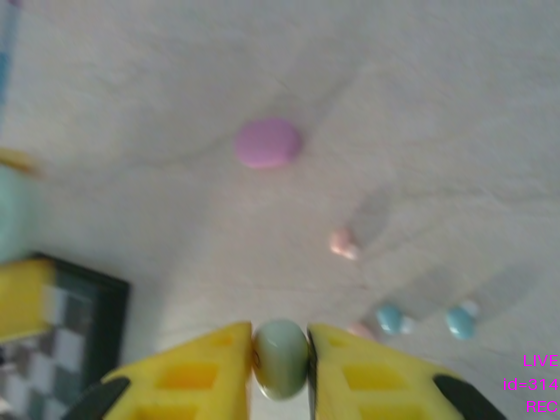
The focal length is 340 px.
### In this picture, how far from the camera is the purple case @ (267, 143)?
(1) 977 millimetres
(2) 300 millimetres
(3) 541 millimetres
2

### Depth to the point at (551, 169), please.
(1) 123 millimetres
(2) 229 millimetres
2

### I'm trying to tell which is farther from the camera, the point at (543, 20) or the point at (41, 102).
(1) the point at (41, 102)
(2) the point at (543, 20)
1

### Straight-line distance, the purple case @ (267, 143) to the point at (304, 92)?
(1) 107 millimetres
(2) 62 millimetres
2

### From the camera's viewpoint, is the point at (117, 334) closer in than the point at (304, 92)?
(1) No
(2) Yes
1

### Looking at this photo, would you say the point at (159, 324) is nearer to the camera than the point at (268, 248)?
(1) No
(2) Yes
1

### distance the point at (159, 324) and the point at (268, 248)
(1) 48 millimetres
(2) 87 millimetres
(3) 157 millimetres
3

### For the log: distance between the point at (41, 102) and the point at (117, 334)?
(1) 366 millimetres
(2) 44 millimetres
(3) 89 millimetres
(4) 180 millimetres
1

